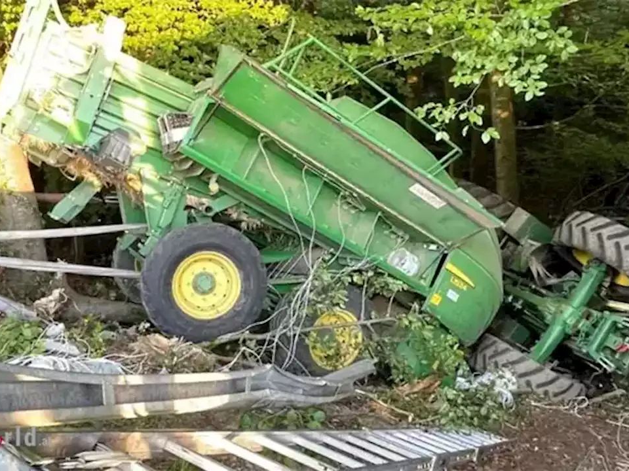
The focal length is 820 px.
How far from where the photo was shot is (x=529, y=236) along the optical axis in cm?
811

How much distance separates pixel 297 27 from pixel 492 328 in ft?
12.5

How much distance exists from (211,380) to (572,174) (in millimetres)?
9937

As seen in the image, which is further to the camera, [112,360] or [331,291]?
[331,291]

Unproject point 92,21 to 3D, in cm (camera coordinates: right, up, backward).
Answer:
(-211, 203, -773)

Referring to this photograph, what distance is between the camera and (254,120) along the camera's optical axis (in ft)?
19.1

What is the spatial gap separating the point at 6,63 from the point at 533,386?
5.51m

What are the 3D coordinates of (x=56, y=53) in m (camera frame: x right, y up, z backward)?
(-1.83, 1.29, -5.79)

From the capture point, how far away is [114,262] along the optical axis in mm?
7418

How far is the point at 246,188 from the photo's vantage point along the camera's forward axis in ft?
19.8

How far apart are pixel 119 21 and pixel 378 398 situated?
131 inches

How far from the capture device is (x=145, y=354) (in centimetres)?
553

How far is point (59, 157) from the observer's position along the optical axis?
20.3 feet

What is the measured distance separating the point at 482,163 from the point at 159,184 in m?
8.06

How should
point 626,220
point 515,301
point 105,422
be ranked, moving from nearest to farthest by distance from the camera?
point 105,422
point 515,301
point 626,220

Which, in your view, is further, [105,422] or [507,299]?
[507,299]

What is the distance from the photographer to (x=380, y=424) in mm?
5538

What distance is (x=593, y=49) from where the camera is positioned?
926cm

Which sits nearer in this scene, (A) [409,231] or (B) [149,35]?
(A) [409,231]

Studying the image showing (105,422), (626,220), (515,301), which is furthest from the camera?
(626,220)

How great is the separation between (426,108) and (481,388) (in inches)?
85.3

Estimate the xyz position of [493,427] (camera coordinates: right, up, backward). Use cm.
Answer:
(127, -137, -580)

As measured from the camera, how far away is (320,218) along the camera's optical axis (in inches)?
249
